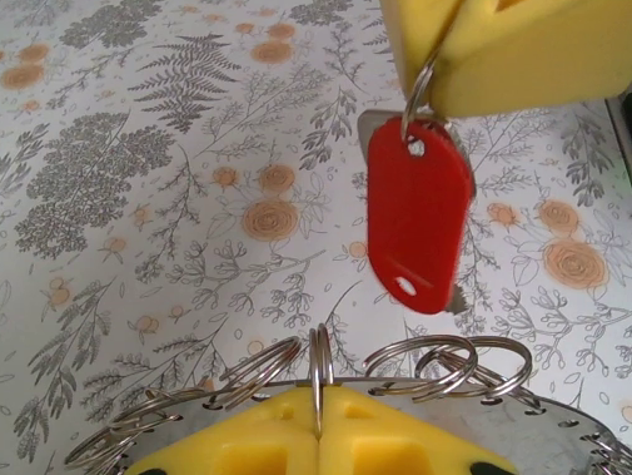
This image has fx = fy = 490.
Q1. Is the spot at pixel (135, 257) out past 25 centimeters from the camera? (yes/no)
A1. Yes.

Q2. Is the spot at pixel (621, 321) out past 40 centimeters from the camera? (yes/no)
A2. No.

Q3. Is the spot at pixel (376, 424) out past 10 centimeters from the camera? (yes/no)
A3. No.

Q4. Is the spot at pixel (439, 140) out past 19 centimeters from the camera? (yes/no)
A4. No.

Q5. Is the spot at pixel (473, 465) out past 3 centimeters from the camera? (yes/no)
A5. Yes.

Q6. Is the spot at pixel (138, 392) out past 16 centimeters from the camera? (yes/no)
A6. Yes.

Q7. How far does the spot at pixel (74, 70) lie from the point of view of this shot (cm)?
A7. 45.9

